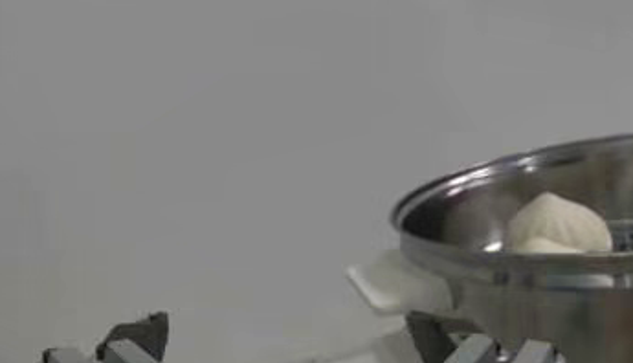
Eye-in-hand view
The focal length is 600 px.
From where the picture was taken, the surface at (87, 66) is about 24.6 inches away.
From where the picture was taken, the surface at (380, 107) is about 27.0 inches away.
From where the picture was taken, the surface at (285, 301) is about 27.7 inches away.
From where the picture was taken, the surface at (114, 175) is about 25.4 inches away.
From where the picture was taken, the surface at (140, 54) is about 24.9 inches away.
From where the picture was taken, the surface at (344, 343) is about 28.5 inches away.
